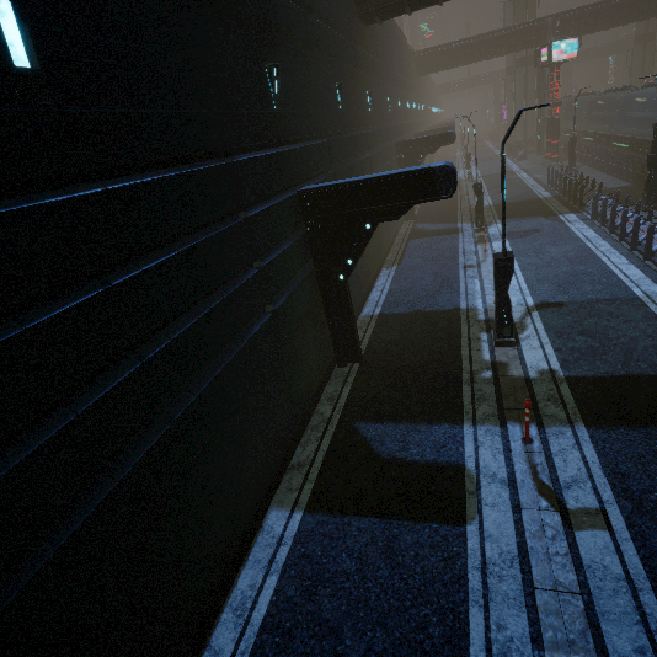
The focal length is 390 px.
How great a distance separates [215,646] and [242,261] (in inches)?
226

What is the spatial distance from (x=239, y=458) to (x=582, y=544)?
5430mm

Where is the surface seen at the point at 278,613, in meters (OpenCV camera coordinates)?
(-0.71, 4.07, 5.67)

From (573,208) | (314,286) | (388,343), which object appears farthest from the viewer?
(573,208)

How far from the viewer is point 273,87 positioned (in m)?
8.79

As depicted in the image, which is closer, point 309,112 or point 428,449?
point 428,449

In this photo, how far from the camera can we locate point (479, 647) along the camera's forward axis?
4.78 m

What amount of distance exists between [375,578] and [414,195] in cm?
732

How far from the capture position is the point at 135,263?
4.79m

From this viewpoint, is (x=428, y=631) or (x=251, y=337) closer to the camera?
(x=428, y=631)

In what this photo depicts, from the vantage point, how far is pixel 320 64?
12.2 metres

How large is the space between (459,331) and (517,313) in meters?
2.01

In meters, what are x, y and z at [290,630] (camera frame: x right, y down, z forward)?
(-0.51, 4.14, 5.43)

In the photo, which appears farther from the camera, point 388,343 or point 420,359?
point 388,343

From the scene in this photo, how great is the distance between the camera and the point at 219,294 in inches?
249

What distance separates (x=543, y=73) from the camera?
126 ft

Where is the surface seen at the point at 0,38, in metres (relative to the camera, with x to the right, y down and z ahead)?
(-2.90, -2.56, 3.55)

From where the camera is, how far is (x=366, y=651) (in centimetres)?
501

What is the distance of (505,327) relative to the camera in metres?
10.2

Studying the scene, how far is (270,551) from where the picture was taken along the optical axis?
6570 mm

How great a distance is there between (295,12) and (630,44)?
99.7m

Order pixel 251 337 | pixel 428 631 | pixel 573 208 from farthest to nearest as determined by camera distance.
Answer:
pixel 573 208
pixel 251 337
pixel 428 631

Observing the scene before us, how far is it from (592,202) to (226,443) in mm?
20028
